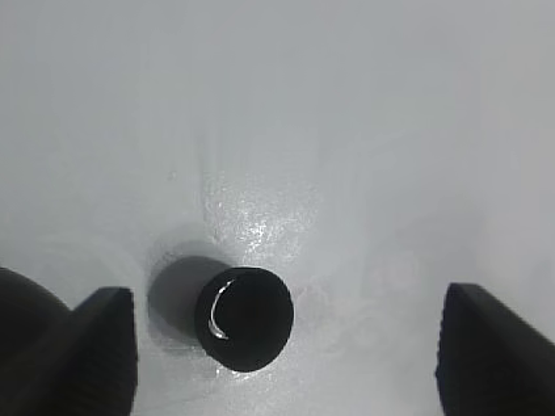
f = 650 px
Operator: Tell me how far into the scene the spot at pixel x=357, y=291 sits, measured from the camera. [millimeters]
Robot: Its depth is about 380 millimeters.
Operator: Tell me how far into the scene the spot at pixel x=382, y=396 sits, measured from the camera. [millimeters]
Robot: Its depth is about 391 millimeters.
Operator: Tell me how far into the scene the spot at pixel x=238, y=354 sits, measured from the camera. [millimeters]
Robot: Its depth is about 319 millimeters.
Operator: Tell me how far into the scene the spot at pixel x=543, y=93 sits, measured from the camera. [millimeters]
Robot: Its depth is about 461 millimeters.
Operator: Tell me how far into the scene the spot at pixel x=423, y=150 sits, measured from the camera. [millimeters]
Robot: Its depth is about 405 millimeters.
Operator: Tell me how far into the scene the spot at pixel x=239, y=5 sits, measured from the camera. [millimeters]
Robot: Its depth is about 337 millimeters.
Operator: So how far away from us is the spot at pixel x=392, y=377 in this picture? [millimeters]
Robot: Looks like 395 millimeters.
